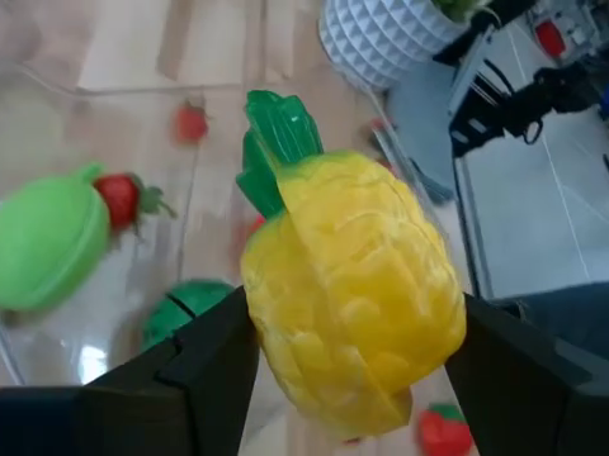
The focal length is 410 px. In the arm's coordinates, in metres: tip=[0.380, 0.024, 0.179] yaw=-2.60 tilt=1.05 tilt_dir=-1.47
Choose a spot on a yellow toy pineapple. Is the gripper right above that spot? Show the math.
Yellow toy pineapple: pixel (353, 294)
Where the gripper would land: (143, 397)
Offset right in the image ≈ -0.022 m (measured parallel to the ground, though from here the point appears right of the landing spot)
Offset up in the image ≈ -0.012 m (measured parallel to the ground, though from here the point appears above the landing spot)
Image right, in the arm's axes = (cos(yaw), sin(yaw)) = (cos(-2.60), sin(-2.60)) = (-0.857, -0.516)
Image up, in the arm's axes = (-sin(yaw), cos(yaw)) = (0.516, -0.857)
Move = offset right · image right + offset up · image up = -0.022 · (-0.857, -0.516) + (-0.012) · (0.516, -0.857) = (0.013, 0.022) m
Target = tip + move = (0.380, 0.024) + (0.013, 0.022) = (0.393, 0.046) m
Length of the move = √(0.013² + 0.022²) = 0.026 m
Lined up (within 0.02 m)? 0.026 ≥ 0.02, so no
